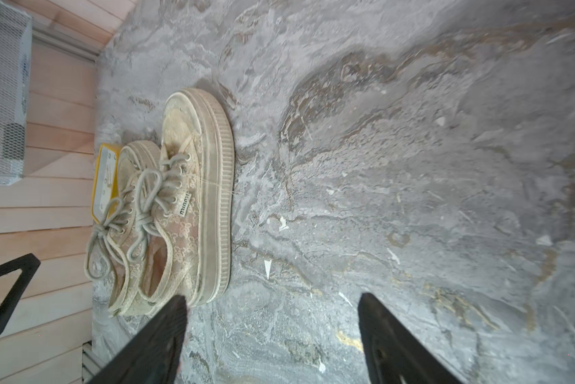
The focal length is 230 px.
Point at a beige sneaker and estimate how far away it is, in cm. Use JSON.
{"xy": [187, 238], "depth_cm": 24.5}
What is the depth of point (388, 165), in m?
0.182
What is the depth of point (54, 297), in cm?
53.4
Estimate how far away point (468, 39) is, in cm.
15.6
